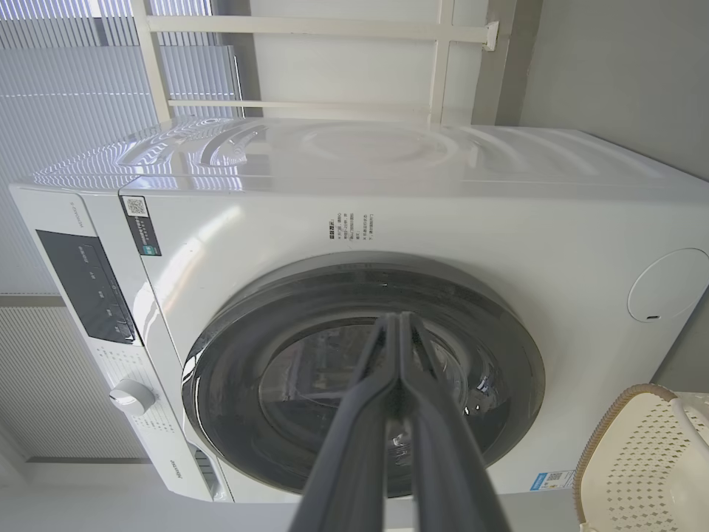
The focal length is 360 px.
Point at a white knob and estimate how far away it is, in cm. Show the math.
Pixel: (133, 397)
Endpoints: (118, 384), (145, 411)
Apparent size = √((145 − 118)² + (411 − 384)²) = 38 px
True size ≈ 5.1 cm
Depth = focal length × true size ÷ apparent size = 360 × 5.1 ÷ 38 = 48.3 cm
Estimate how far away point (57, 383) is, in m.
1.350
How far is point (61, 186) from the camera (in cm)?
34.0
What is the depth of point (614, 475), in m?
0.485
